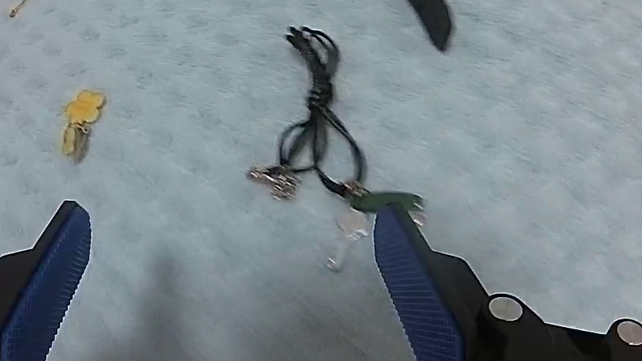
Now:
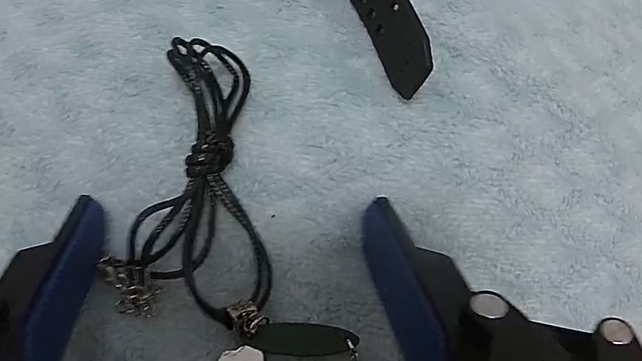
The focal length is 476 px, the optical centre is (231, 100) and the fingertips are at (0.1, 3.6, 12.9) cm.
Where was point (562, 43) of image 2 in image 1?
[556, 1]
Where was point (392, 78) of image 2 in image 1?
[432, 37]
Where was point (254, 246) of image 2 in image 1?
[353, 148]
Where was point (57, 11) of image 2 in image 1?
[201, 17]
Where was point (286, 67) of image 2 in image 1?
[361, 38]
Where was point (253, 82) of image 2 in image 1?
[341, 51]
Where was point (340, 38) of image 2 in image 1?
[394, 16]
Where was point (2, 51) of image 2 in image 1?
[166, 47]
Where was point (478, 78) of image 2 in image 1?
[490, 33]
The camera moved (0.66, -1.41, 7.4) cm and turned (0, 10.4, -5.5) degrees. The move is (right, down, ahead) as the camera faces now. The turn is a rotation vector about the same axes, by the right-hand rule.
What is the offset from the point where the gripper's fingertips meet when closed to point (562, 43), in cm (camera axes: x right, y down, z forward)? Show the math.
In image 1: (556, 1)
Lens distortion: too large to triangulate
Depth by eye ≈ 14.5 cm
Right of the camera ≈ 12.3 cm
Down from the camera ≈ -2.1 cm
From the fingertips = (right, down, depth) − fingertips = (12.3, -2.1, 14.5) − (0.1, 3.6, 12.9) = (12.2, -5.7, 1.6) cm
Is that point where the fingertips would close? no
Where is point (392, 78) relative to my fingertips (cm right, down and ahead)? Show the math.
In image 1: (432, 37)
Lens distortion: too large to triangulate
Depth by eye ≈ 13.4 cm
Right of the camera ≈ 4.7 cm
Down from the camera ≈ -0.7 cm
From the fingertips = (right, down, depth) − fingertips = (4.7, -0.7, 13.4) − (0.1, 3.6, 12.9) = (4.6, -4.3, 0.5) cm
Is that point where the fingertips would close? no
